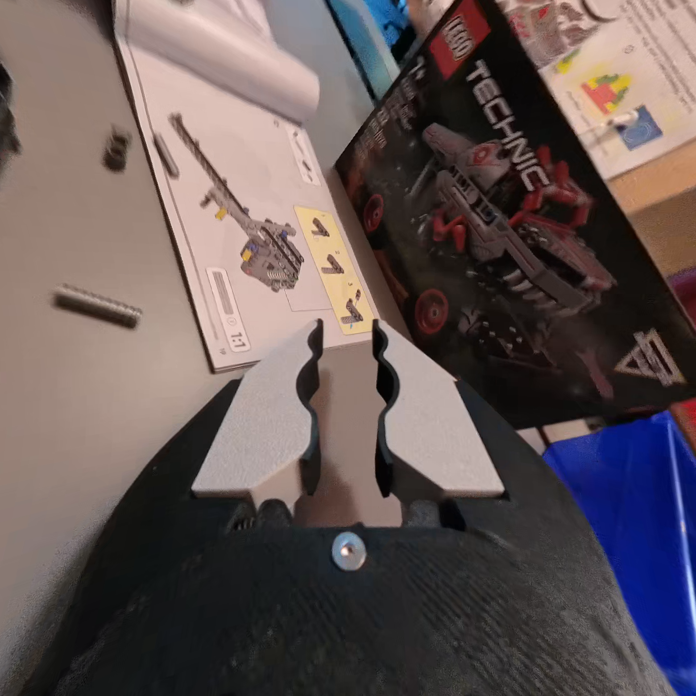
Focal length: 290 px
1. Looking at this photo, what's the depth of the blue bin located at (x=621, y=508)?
Somewhere near 168 millimetres.
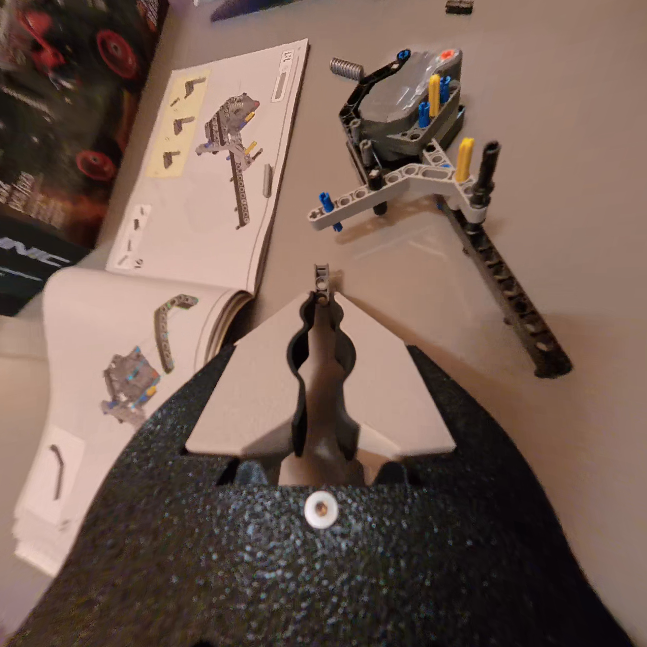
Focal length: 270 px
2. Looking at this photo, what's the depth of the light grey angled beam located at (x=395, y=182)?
Somewhere near 125 millimetres.
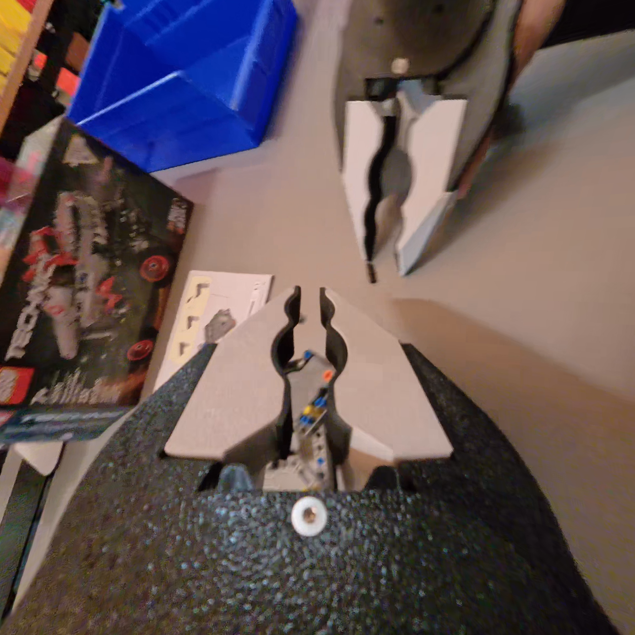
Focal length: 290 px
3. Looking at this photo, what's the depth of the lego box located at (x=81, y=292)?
Somewhere near 273 millimetres.
